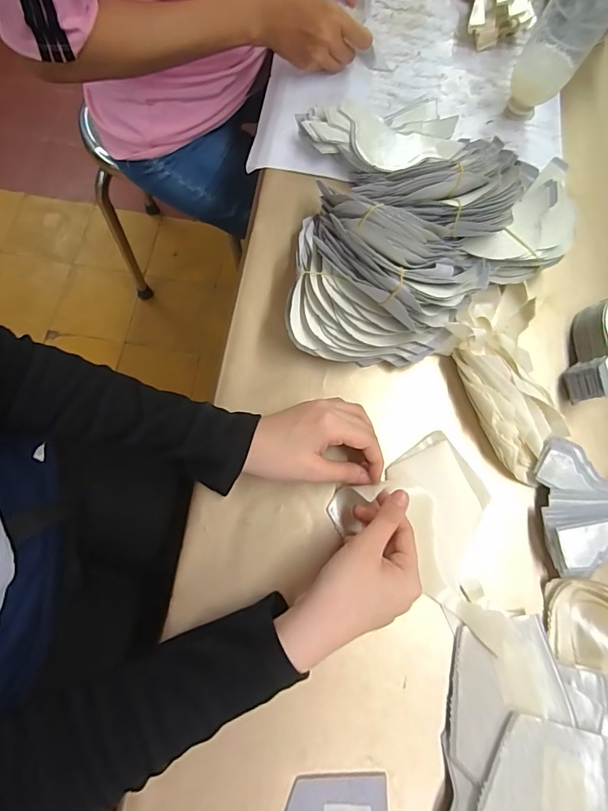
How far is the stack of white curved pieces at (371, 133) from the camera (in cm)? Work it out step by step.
Opposite edges: (298, 129), (456, 127)
Real size ~ 18.1 cm
Apparent size = sqrt((456 - 298)**2 + (129 - 127)**2) = 158 px
Focal length ~ 450 px
Distance = focal length * real size / apparent size = 450 * 18.1 / 158 = 51.6 cm
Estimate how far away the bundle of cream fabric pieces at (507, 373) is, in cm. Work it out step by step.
Opposite edges: (482, 292), (531, 486)
Real size ~ 19.6 cm
Apparent size = sqrt((531 - 482)**2 + (486 - 292)**2) = 200 px
Distance = focal length * real size / apparent size = 450 * 19.6 / 200 = 44.1 cm
